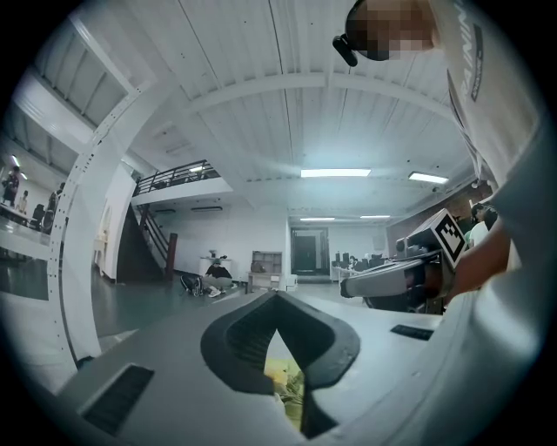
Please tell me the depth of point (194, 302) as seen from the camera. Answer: approximately 1.8 m
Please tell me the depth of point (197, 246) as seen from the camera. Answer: approximately 4.1 m
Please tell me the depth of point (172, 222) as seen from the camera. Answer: approximately 4.5 m
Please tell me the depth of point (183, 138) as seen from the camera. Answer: approximately 5.0 m
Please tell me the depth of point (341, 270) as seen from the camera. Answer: approximately 4.3 m
